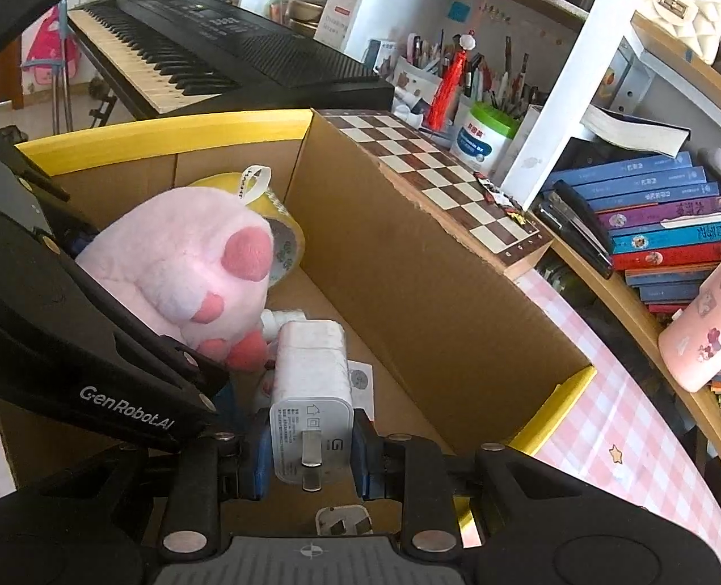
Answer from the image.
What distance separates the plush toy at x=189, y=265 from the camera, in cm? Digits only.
13.5

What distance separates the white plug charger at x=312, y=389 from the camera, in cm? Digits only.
11.6

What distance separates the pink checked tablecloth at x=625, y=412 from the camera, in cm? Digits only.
35.6

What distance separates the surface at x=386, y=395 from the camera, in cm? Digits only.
26.2

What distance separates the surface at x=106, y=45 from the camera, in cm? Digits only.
56.3

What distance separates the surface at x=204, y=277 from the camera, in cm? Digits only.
13.8

